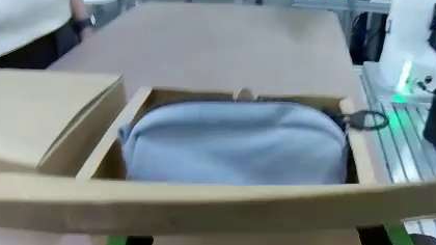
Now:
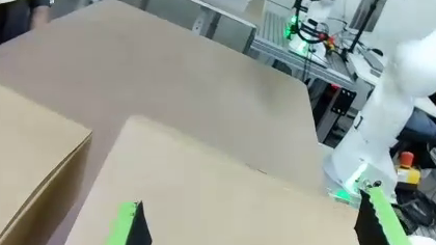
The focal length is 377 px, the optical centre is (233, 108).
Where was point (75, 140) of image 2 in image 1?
[109, 84]
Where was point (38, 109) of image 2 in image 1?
[81, 75]
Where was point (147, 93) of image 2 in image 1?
[184, 57]
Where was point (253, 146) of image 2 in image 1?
[284, 69]
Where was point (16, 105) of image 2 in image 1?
[64, 78]
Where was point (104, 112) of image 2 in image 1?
[148, 80]
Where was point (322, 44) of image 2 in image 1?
out of view
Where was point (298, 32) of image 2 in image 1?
out of view
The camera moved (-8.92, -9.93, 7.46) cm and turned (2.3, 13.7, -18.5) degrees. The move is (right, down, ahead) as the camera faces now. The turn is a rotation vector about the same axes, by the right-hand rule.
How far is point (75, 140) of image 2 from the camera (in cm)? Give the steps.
Same point in image 1: (109, 84)
Lens distortion: too large to triangulate
Estimated depth ≈ 30.3 cm
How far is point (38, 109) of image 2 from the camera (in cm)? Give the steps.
Same point in image 1: (81, 75)
Lens distortion: too large to triangulate
Estimated depth ≈ 31.3 cm
